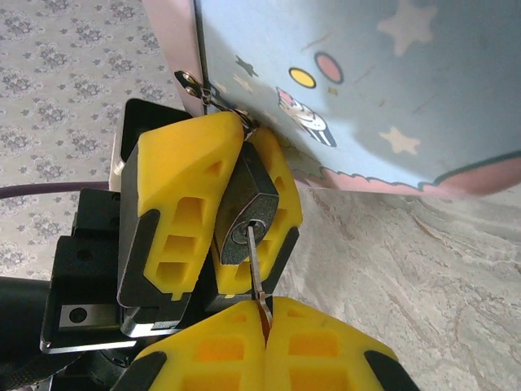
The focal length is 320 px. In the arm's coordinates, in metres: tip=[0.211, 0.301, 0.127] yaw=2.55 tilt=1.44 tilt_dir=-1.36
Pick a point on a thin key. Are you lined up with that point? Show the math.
Thin key: pixel (257, 293)
Where the gripper would land if lowered vertically: right of the picture
Error right in the picture ≈ 0.002 m
Error up in the picture ≈ 0.006 m
Picture right, in the arm's axes = (cos(yaw), sin(yaw)) = (cos(2.55), sin(2.55)) = (-0.830, 0.558)
Picture up, in the arm's axes = (-sin(yaw), cos(yaw)) = (-0.558, -0.830)
Move = error right × picture right + error up × picture up = 0.002 × (-0.830, 0.558) + 0.006 × (-0.558, -0.830) = (-0.005, -0.004) m
New position = tip + move = (0.211, 0.301) + (-0.005, -0.004) = (0.206, 0.297) m
Length of the move = √((-0.005)² + (-0.004)²) = 0.006 m
Lined up (within 0.02 m)? 0.006 < 0.02, so yes
